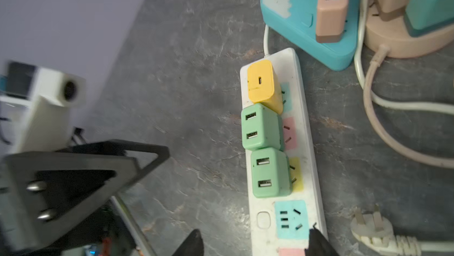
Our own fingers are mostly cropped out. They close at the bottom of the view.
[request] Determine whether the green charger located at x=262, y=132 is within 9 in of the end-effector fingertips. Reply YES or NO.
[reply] YES.
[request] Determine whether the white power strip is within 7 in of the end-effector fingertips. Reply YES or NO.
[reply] YES.
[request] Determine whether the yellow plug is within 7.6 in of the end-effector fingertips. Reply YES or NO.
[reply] YES.
